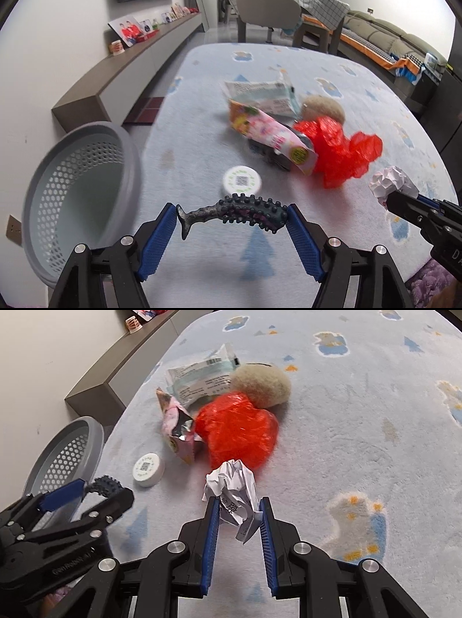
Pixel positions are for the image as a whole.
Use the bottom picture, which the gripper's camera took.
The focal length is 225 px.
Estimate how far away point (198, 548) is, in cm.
8.0
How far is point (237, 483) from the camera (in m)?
0.123
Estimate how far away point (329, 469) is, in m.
0.188
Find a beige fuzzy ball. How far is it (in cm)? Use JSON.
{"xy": [262, 383], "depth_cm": 20.2}
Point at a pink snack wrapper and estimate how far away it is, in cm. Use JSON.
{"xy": [176, 428], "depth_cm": 20.1}
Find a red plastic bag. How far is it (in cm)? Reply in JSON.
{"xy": [237, 431], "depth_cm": 14.6}
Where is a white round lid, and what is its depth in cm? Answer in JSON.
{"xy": [148, 469], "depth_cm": 23.4}
